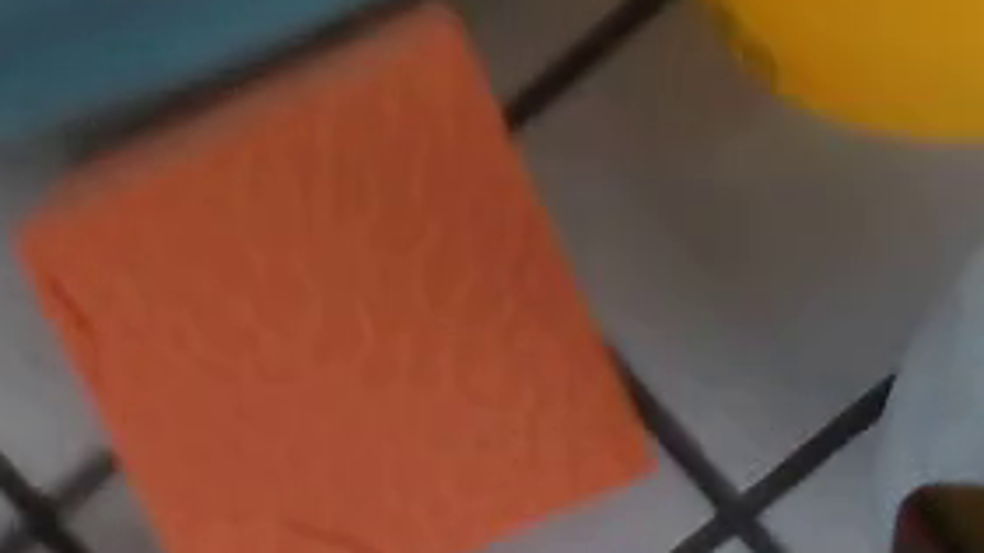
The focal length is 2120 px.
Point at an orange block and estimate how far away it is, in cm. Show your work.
Location: (341, 309)
Edge pixels: (105, 432), (551, 228)
Span in the image = √((551 − 105)² + (432 − 228)²) = 490 px
Real span ≈ 3.8 cm
Distance from the camera = focal length × real span ÷ span in the image = 2120 × 3.8 ÷ 490 = 16.4 cm
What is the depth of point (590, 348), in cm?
16.4
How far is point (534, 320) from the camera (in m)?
0.16
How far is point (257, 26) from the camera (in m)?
0.16
